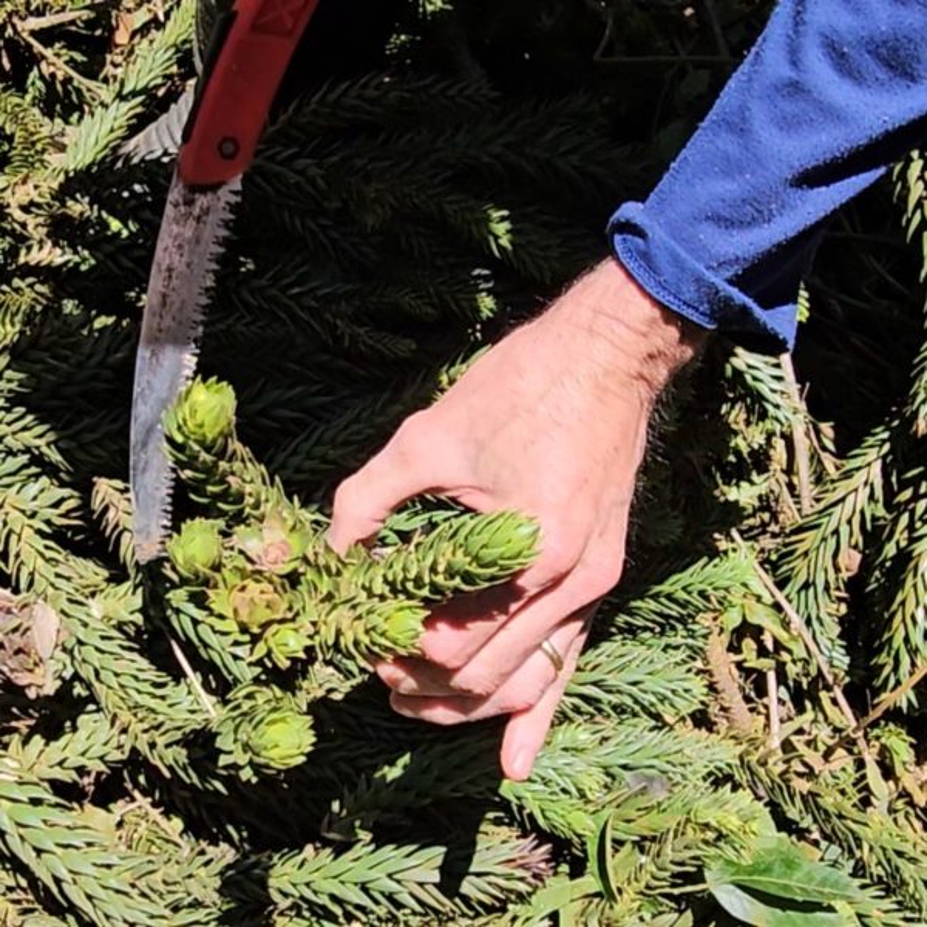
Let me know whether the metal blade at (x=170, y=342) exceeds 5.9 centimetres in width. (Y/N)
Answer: N.
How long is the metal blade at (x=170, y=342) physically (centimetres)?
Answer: 19 centimetres.
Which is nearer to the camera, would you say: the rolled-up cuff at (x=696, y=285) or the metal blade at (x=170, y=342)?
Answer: The rolled-up cuff.
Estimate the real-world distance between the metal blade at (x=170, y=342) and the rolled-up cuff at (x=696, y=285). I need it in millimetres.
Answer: 282 millimetres.
